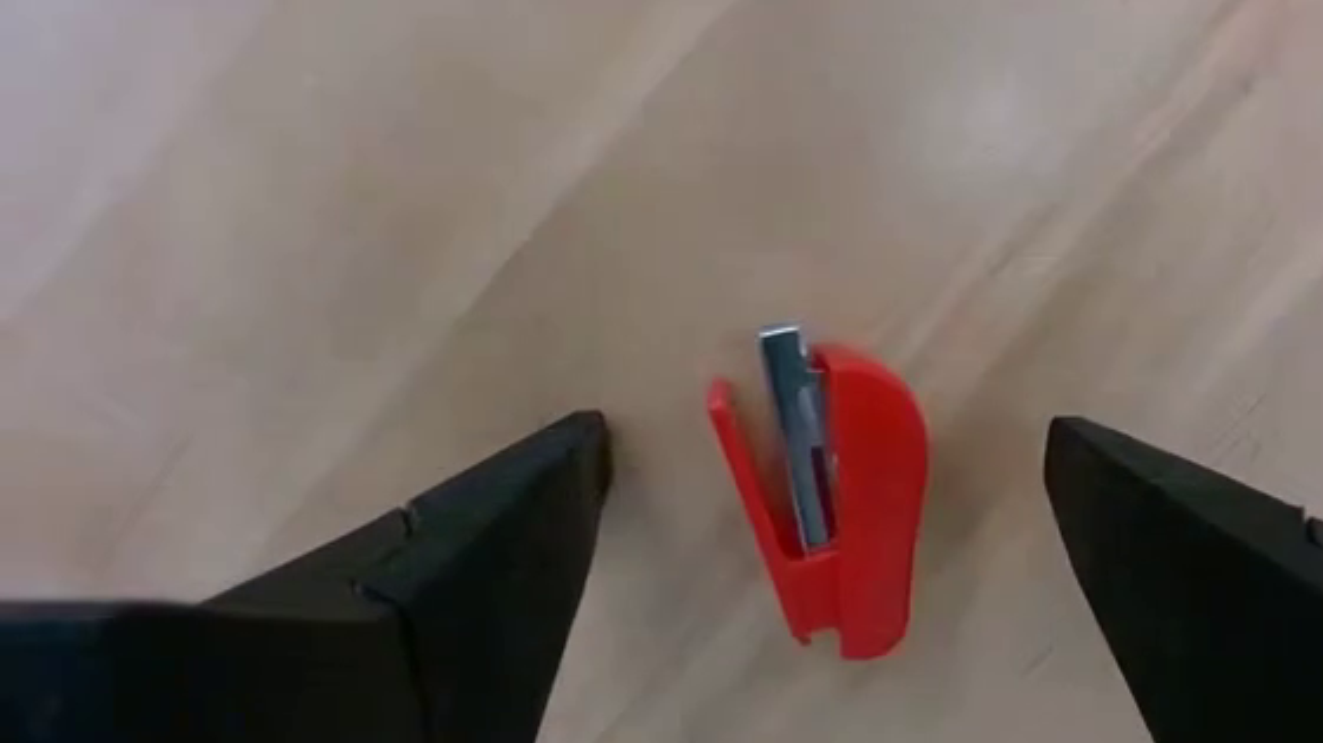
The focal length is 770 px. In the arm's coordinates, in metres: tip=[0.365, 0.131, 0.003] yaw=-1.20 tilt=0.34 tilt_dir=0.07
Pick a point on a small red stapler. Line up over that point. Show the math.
Small red stapler: pixel (824, 489)
Where the gripper would land: (830, 466)
Offset right in the picture ≈ -0.003 m
Offset up in the picture ≈ 0.000 m
Picture right, in the arm's axes = (cos(yaw), sin(yaw)) = (cos(-1.20), sin(-1.20)) = (0.362, -0.932)
Picture up, in the arm's axes = (-sin(yaw), cos(yaw)) = (0.932, 0.362)
Move = offset right · picture right + offset up · picture up = -0.003 · (0.362, -0.932) + 0.000 · (0.932, 0.362) = (-0.001, 0.003) m
New position = tip + move = (0.365, 0.131) + (-0.001, 0.003) = (0.364, 0.134) m
Distance to move = √((-0.001)² + 0.003²) = 0.003 m
Lined up already (within 0.02 m)? 0.003 < 0.02, so yes
